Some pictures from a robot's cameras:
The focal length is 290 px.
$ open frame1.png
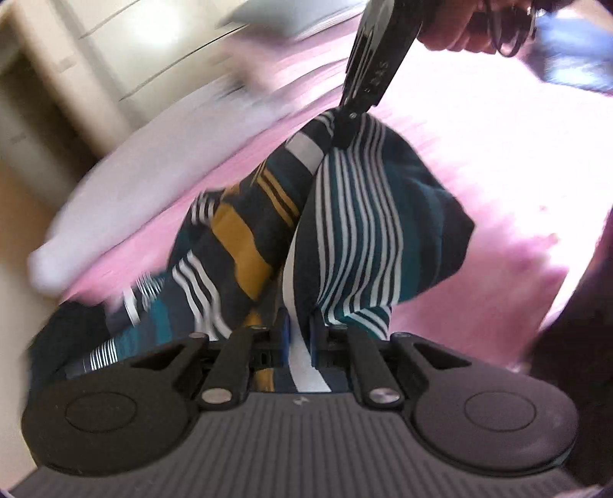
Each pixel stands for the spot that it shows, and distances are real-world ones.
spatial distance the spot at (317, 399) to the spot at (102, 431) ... 51 mm
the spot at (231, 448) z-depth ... 45 mm
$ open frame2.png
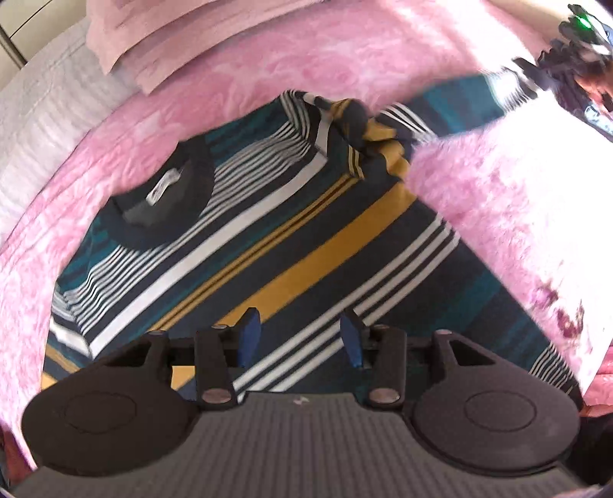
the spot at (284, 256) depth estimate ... 269 mm
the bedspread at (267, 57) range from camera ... 390 mm
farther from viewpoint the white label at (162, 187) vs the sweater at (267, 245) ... The white label
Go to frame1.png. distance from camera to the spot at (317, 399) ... 62 mm
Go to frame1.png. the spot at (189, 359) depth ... 77 mm
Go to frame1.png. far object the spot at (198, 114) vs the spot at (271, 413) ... The spot at (198, 114)
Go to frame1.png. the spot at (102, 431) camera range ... 40 mm
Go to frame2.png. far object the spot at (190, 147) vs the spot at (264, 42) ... The spot at (264, 42)
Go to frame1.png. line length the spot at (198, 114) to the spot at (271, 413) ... 829 mm
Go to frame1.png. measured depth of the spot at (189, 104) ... 717 mm
